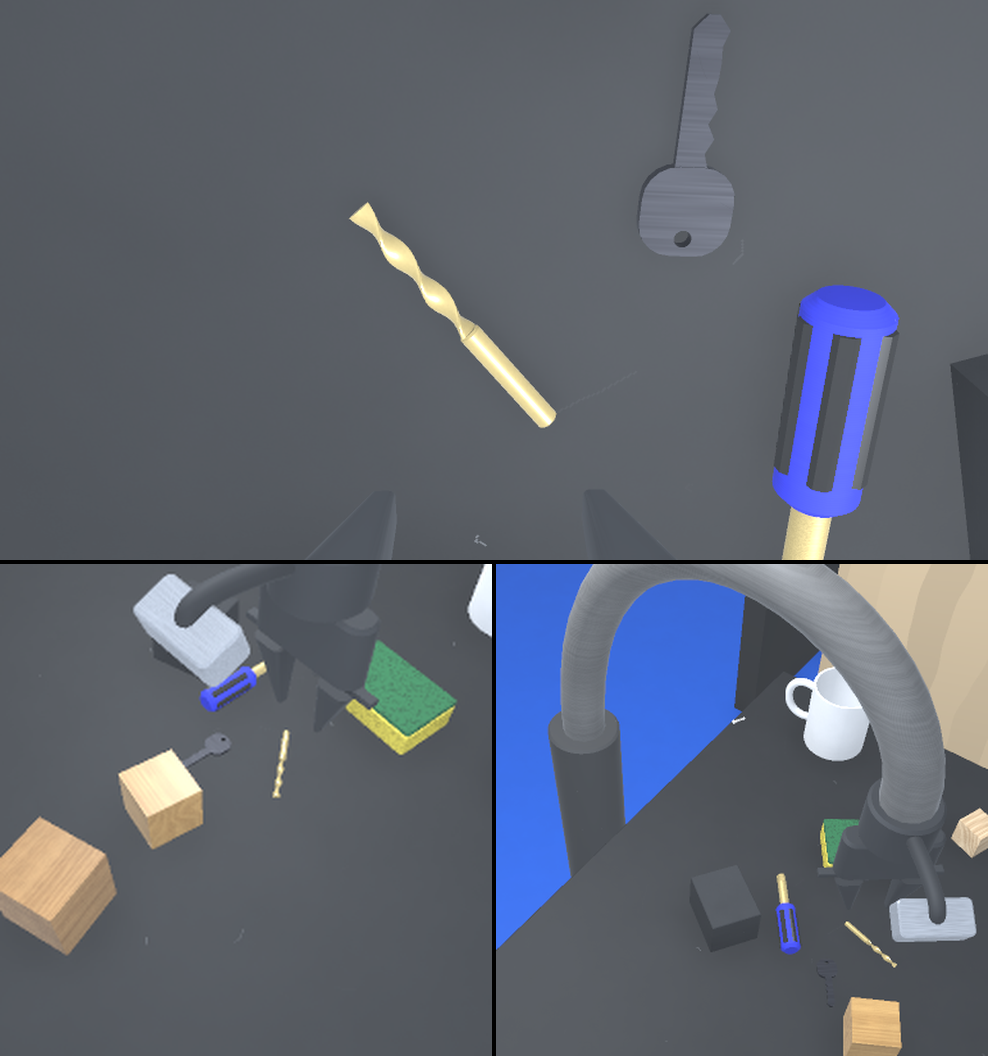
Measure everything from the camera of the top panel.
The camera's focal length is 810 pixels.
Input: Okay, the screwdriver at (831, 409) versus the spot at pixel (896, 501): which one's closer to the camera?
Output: screwdriver at (831, 409)
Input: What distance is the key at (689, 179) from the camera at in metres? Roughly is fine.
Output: 0.18
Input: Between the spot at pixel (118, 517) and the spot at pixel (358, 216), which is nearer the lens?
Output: spot at pixel (358, 216)
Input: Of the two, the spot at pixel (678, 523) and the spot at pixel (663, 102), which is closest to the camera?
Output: spot at pixel (663, 102)
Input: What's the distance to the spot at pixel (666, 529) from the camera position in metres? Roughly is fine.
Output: 0.22
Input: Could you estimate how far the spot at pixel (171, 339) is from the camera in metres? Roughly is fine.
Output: 0.19
